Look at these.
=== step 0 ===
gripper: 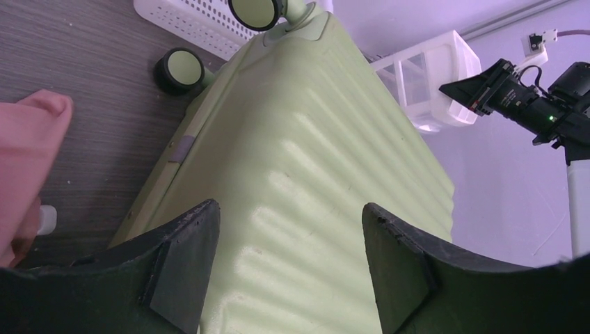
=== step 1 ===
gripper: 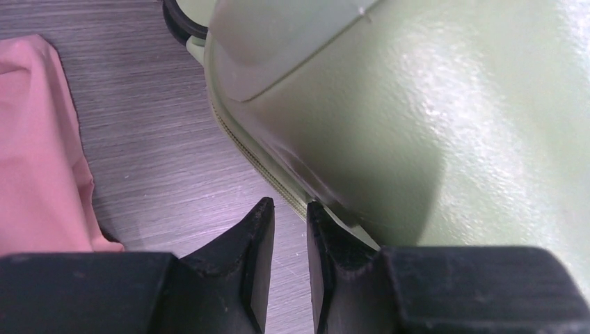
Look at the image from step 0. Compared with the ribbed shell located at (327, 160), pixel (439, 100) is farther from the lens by 321 millimeters.
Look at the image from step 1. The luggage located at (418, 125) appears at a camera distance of 69 millimeters.
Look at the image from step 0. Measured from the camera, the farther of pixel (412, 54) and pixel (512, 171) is pixel (512, 171).
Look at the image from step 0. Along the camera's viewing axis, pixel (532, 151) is 720 millimeters out.
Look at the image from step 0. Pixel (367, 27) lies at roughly 799 millimeters from the camera.
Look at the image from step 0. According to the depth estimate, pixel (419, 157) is 418 millimeters from the camera.
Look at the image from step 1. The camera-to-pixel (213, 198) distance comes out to 282 millimeters.
